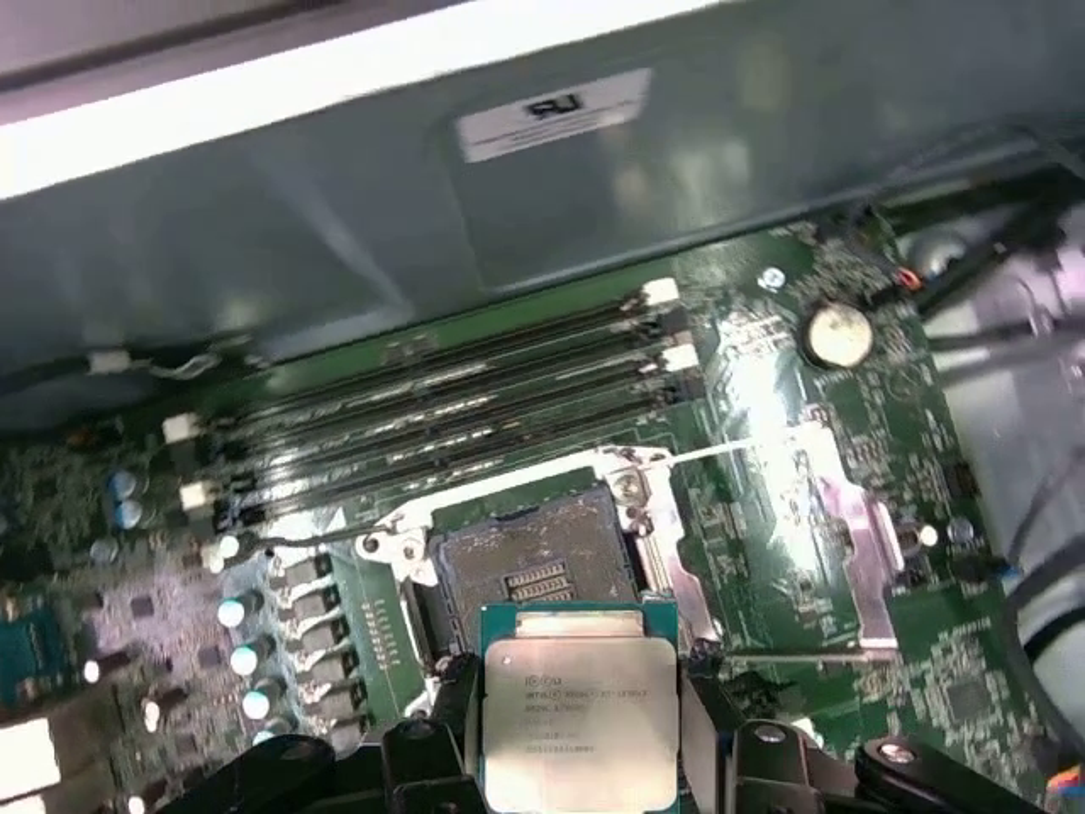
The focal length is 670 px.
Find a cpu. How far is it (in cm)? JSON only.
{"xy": [577, 721], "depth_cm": 14.6}
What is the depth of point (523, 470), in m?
0.212
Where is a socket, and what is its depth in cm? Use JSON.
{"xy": [534, 562], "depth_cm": 21.1}
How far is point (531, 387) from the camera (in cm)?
21.4
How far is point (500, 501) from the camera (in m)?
0.212
